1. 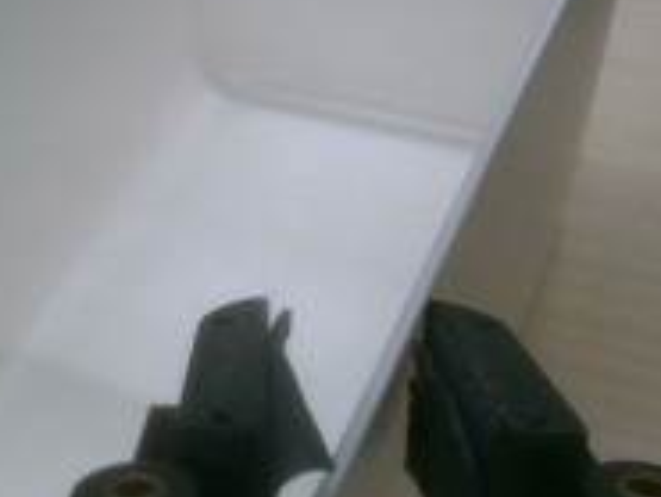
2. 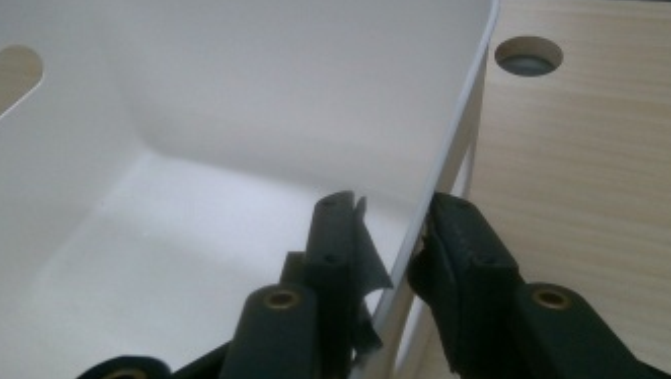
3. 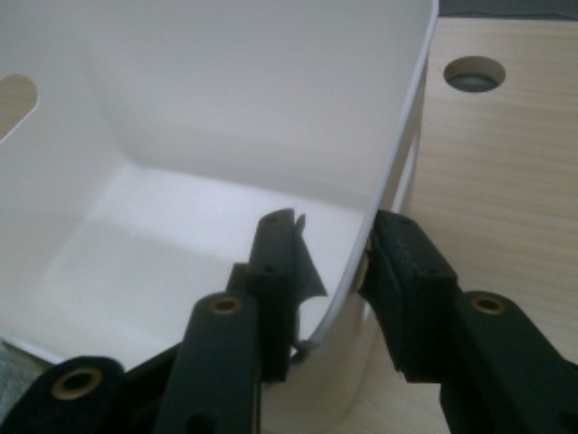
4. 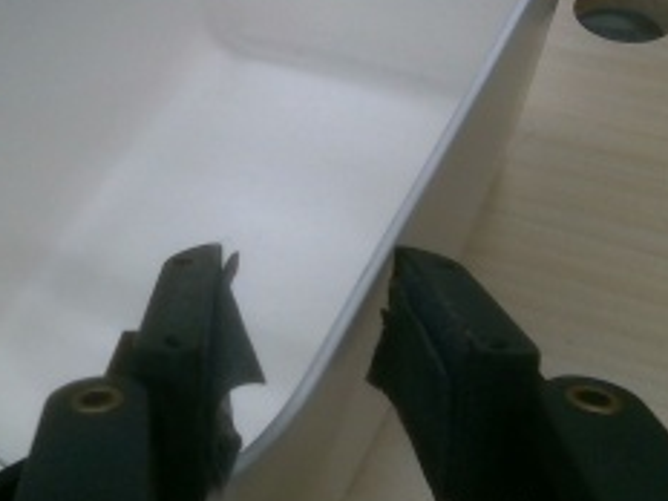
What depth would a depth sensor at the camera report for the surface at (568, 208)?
11.0 inches
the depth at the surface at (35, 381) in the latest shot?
9.3 inches
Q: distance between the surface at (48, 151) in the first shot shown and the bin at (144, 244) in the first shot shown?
1.9 inches
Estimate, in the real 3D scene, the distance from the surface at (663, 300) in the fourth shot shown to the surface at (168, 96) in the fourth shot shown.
9.4 inches
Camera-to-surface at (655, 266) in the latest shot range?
10.4 inches
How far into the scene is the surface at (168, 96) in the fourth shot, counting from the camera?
12.3 inches
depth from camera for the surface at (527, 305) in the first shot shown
10.0 inches
